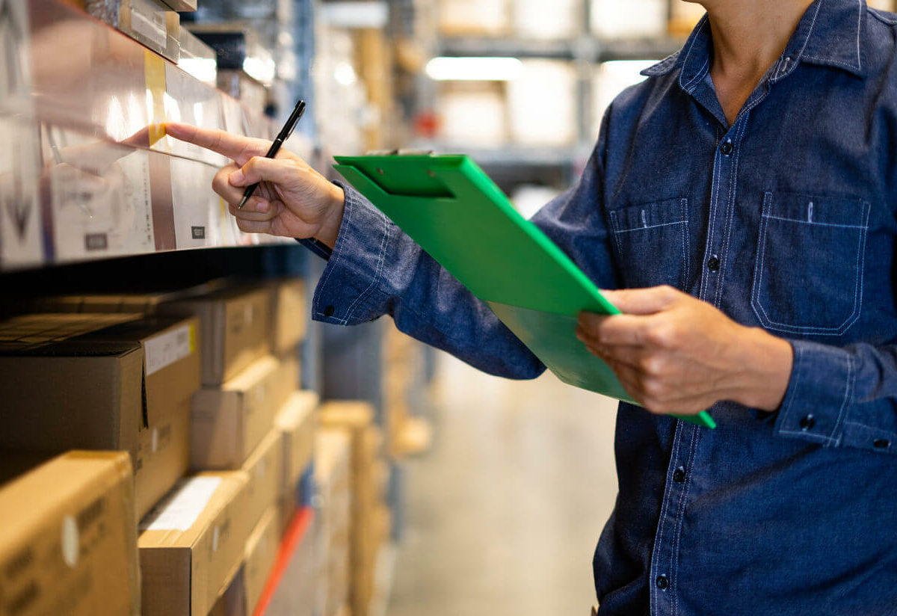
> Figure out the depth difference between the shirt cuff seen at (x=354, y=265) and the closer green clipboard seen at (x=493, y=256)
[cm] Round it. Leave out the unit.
20
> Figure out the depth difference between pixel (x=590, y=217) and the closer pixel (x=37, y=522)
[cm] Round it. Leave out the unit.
44
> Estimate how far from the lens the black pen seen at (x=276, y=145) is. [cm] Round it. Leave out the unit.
94
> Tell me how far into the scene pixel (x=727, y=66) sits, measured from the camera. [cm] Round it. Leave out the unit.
103
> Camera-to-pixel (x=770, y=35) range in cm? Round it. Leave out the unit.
99
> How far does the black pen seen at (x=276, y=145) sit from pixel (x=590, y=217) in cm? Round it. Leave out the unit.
35
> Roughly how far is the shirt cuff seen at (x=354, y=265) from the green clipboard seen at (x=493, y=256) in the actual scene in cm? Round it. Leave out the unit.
23
